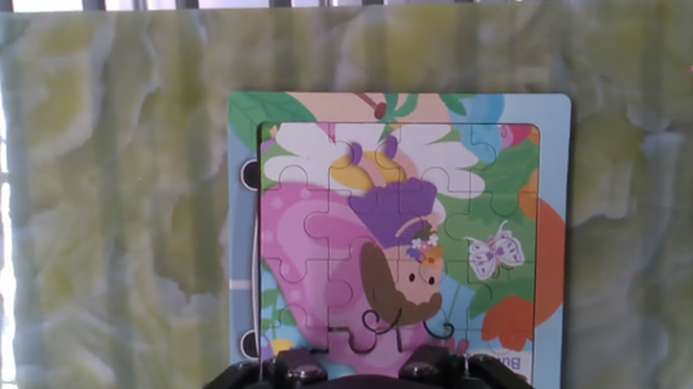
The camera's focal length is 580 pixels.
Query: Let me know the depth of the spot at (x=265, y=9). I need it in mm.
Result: 257
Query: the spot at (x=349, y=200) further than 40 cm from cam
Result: No
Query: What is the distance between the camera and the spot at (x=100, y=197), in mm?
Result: 267
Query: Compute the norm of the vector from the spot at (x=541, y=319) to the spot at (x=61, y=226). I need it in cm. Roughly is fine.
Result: 22
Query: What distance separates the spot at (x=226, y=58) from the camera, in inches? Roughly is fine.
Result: 10
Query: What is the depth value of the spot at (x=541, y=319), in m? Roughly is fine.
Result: 0.26
